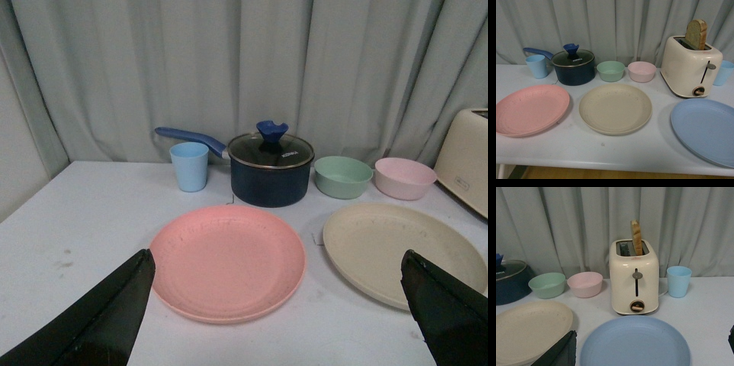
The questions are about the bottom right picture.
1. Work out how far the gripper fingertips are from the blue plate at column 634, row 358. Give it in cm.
31.5
